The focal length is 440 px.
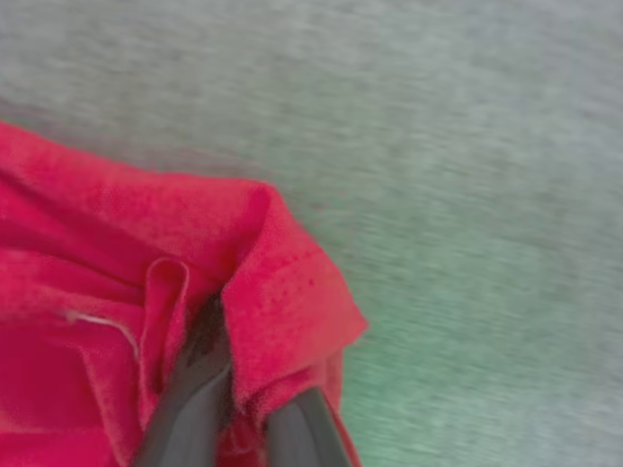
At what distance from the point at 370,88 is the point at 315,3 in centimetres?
1.9

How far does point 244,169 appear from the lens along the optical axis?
87mm

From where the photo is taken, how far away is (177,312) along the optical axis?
0.264 ft

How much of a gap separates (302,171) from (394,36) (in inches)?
1.23

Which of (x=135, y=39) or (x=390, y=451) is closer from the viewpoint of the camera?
(x=135, y=39)

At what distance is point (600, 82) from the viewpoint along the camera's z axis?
100 millimetres

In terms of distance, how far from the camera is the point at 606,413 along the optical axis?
0.118 meters

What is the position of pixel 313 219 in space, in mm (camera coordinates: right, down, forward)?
(0, -3, 93)

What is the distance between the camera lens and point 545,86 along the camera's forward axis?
0.319 ft

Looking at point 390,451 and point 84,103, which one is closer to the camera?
point 84,103

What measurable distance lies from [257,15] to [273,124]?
0.020 metres

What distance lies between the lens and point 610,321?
11.2cm

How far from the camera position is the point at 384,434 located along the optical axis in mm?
108

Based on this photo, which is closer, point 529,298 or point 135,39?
point 135,39

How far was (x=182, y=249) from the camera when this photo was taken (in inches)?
3.20

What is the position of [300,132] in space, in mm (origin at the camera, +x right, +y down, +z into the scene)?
(-2, -20, 88)

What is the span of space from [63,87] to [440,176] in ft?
0.251

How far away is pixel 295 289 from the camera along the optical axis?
7.8 centimetres

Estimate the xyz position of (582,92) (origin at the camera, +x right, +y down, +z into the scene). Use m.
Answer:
(0.055, -0.029, 0.099)

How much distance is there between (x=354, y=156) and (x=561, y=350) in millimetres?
67

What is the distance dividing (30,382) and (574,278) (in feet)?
0.387
